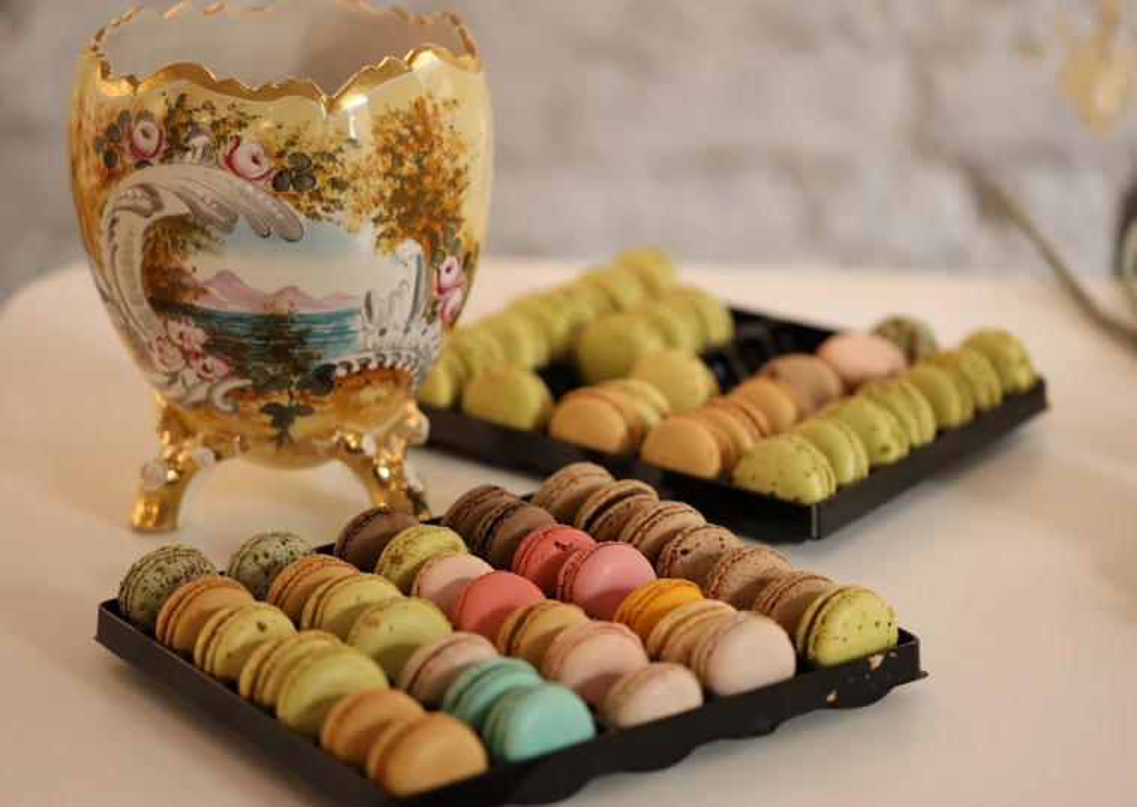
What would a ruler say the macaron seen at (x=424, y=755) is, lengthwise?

4.6 cm

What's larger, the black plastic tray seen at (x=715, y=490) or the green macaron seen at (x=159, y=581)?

the black plastic tray

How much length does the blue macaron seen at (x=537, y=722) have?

4.2 cm

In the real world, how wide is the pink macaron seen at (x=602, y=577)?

4.3 cm

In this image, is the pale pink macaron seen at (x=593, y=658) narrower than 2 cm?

no

